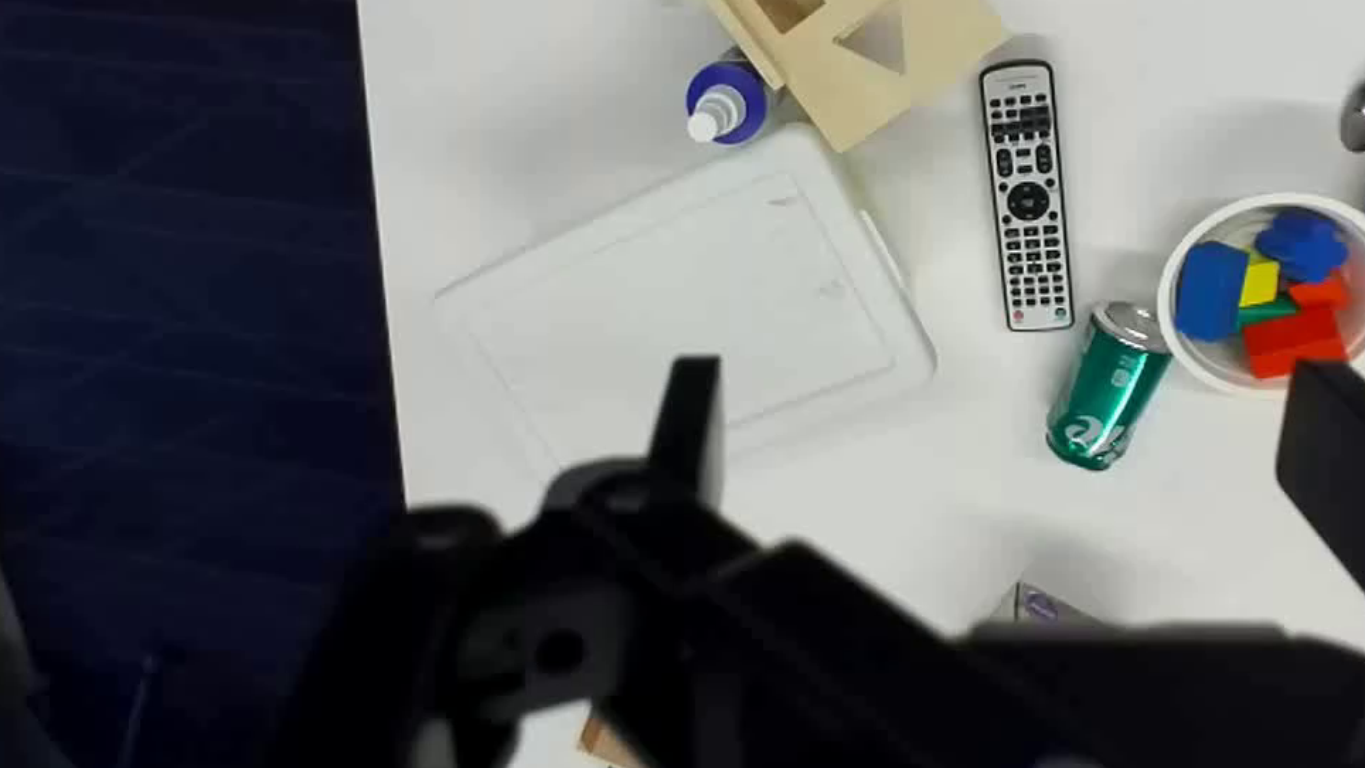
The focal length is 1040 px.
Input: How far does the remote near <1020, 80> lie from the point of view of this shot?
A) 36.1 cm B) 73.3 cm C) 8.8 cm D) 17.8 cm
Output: B)
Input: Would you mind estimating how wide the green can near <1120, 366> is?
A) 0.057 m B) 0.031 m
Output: A)
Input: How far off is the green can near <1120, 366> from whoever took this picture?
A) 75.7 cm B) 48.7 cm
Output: A)
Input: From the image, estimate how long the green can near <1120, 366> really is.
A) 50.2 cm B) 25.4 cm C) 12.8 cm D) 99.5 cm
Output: C)
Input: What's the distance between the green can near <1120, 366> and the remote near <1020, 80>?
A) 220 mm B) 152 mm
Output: A)
